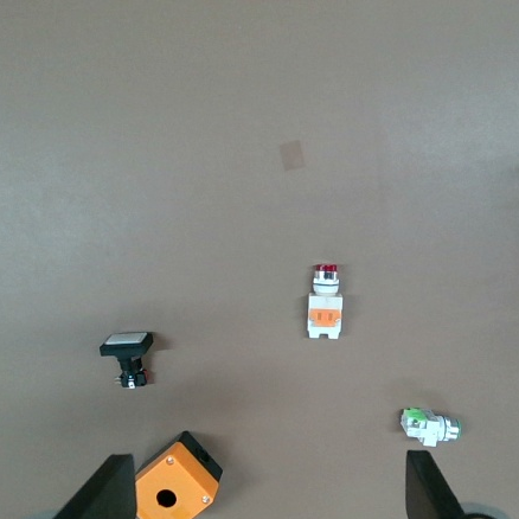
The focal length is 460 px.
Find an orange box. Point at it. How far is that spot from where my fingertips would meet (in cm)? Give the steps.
Where the fingertips would meet: pixel (273, 463), depth ≈ 16.4 cm
Orange box: pixel (178, 482), depth ≈ 49.6 cm
Forward = object depth − fingertip depth = 49.6 − 16.4 = 33.2 cm
Right of the fingertips ≈ -12.4 cm
Down from the fingertips ≈ 14.8 cm
Distance = √(forward² + right² + down²) = √(33.2² + (-12.4)² + 14.8²) = 38.4 cm
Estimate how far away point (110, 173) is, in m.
0.51
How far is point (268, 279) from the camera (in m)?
0.53
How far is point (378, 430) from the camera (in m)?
0.55
